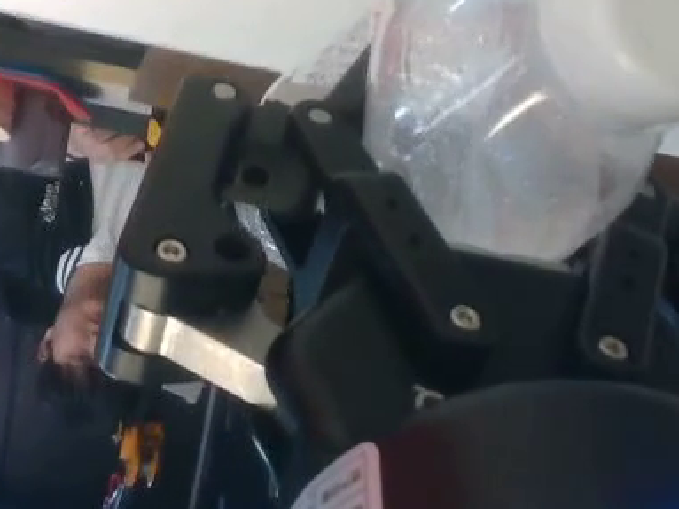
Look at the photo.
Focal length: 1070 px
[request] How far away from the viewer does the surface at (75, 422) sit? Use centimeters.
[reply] around 205.3 centimeters
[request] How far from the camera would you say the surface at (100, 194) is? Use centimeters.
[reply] around 202.2 centimeters
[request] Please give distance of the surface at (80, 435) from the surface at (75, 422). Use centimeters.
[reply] around 238.4 centimeters
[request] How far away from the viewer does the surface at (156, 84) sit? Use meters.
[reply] around 1.067 meters
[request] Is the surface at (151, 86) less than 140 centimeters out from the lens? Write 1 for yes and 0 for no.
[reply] 1
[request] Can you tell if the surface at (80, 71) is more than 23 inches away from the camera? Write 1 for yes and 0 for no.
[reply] 1
